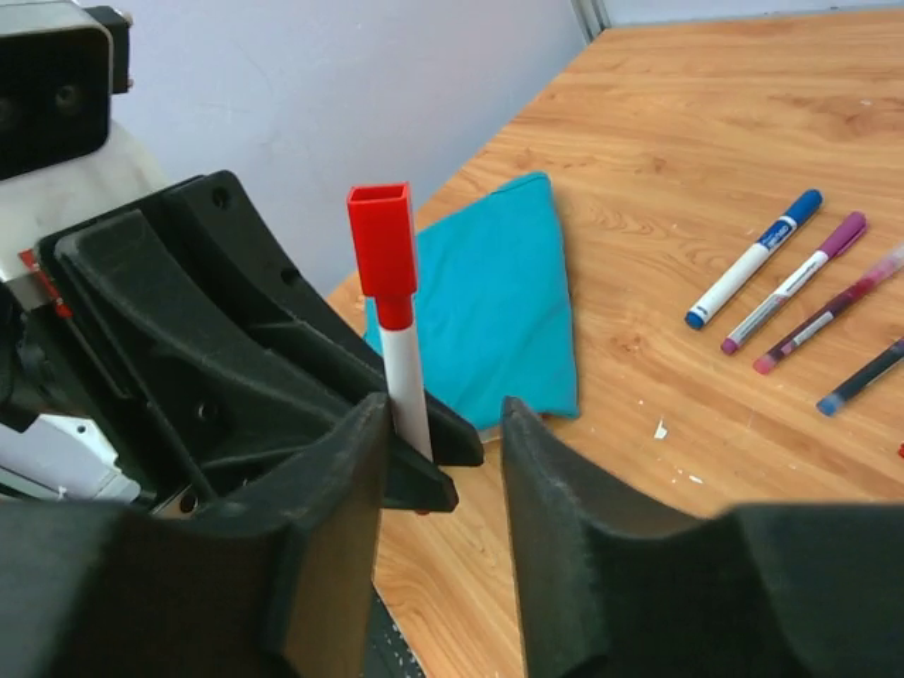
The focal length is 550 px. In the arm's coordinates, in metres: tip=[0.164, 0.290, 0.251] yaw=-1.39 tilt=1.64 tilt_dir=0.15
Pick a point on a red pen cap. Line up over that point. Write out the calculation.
Red pen cap: pixel (382, 219)
Where the gripper would land: (424, 407)
Error right in the image ≈ 0.020 m, after correcting for the viewing angle (in raw pixels, the point is left of the landing spot)
Error up in the image ≈ 0.008 m
Image right, in the arm's axes = (cos(yaw), sin(yaw)) = (cos(-1.39), sin(-1.39)) = (0.180, -0.984)
Image up, in the arm's axes = (-sin(yaw), cos(yaw)) = (0.984, 0.180)
Move = error right × image right + error up × image up = 0.020 × (0.180, -0.984) + 0.008 × (0.984, 0.180) = (0.011, -0.018) m
Goal = tip + move = (0.164, 0.290) + (0.011, -0.018) = (0.175, 0.272) m
Length of the move = √(0.011² + (-0.018)²) = 0.021 m
Already lined up (within 0.02 m)? 0.021 ≥ 0.02, so no
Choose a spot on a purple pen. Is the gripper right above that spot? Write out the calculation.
Purple pen: pixel (893, 262)
Where the gripper would land: (424, 407)
Error right in the image ≈ 0.214 m
Error up in the image ≈ 0.196 m
Image right, in the arm's axes = (cos(yaw), sin(yaw)) = (cos(-1.39), sin(-1.39)) = (0.180, -0.984)
Image up, in the arm's axes = (-sin(yaw), cos(yaw)) = (0.984, 0.180)
Move = error right × image right + error up × image up = 0.214 × (0.180, -0.984) + 0.196 × (0.984, 0.180) = (0.231, -0.175) m
Goal = tip + move = (0.164, 0.290) + (0.231, -0.175) = (0.395, 0.115) m
Length of the move = √(0.231² + (-0.175)²) = 0.290 m
Lined up (within 0.02 m)? 0.290 ≥ 0.02, so no
